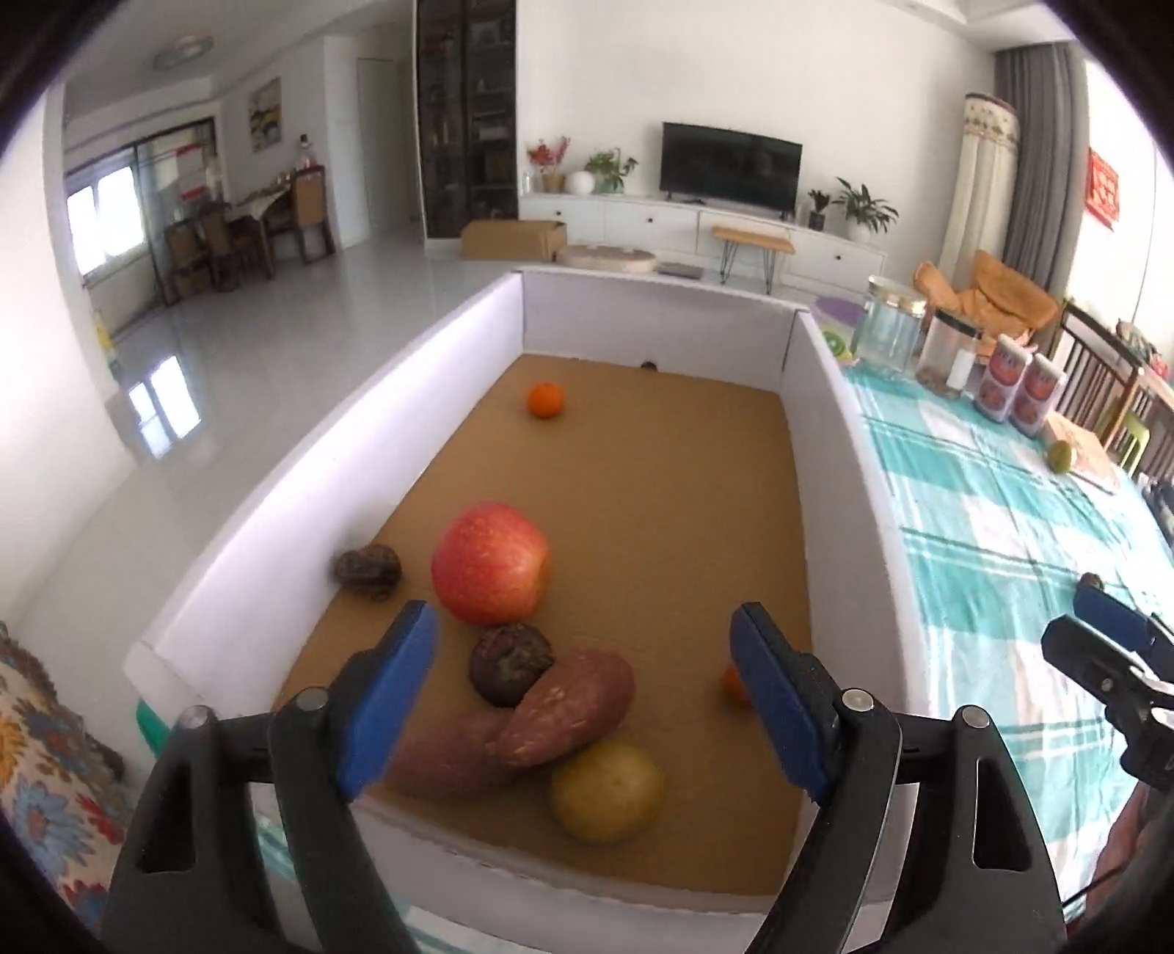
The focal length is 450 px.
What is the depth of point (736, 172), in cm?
216.3
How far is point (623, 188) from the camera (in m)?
2.46
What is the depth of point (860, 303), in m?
2.29
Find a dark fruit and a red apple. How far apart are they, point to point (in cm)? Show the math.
Dark fruit: at (507, 660), depth ≈ 20.9 cm
Red apple: at (491, 561), depth ≈ 21.4 cm
Difference in the image plane ≈ 5.0 cm
Depth difference = 21.4 − 20.9 = 0.5 cm
Distance = √(difference in the image plane² + depth difference²) = √(5.0² + 0.5²) = 5.0 cm
